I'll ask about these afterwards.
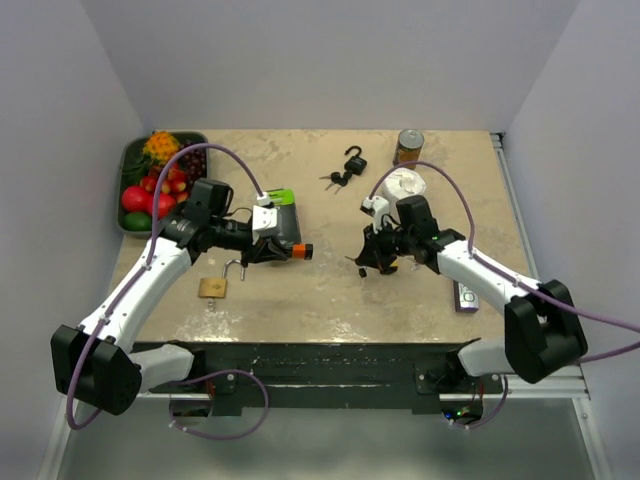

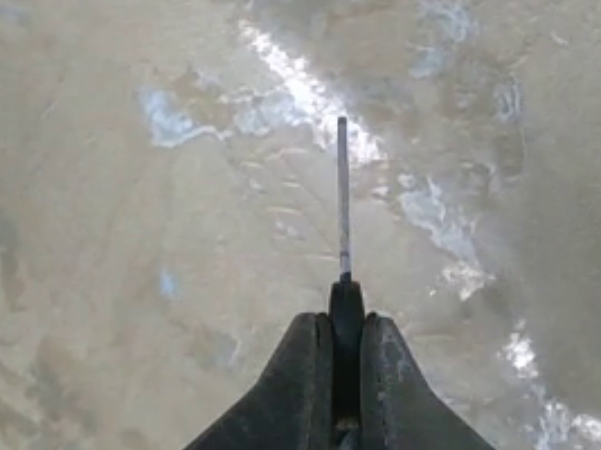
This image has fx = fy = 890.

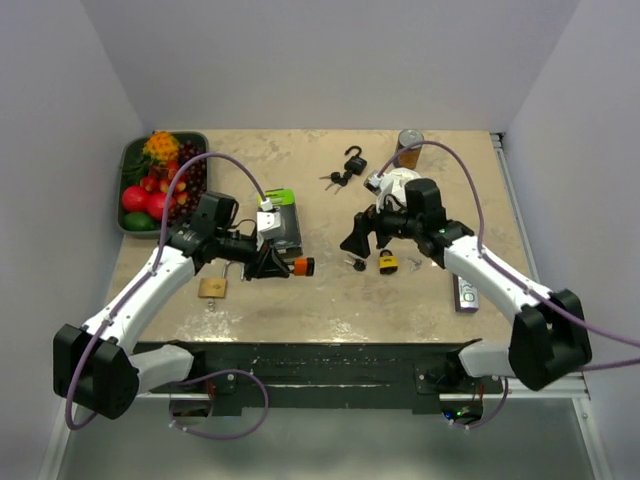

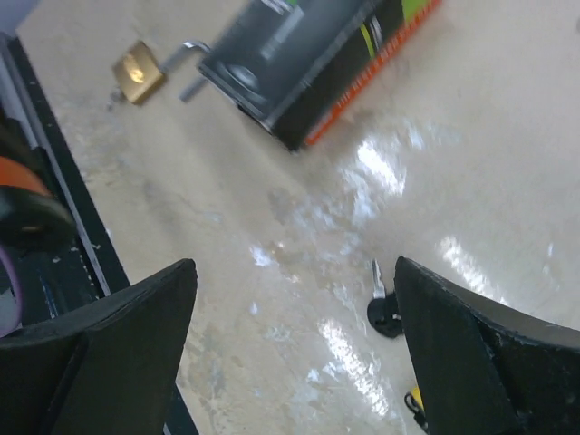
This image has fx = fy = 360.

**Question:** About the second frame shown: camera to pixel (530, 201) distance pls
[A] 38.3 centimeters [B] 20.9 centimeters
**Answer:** [B] 20.9 centimeters

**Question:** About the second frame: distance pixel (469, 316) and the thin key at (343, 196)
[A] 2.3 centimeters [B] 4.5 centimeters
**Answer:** [B] 4.5 centimeters

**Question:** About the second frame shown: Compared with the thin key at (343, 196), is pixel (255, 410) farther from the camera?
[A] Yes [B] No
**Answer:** [B] No

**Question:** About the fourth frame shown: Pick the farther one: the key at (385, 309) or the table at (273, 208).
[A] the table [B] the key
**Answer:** [A] the table

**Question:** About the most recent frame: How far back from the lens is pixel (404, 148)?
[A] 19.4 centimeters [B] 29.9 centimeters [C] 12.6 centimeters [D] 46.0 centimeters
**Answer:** [B] 29.9 centimeters

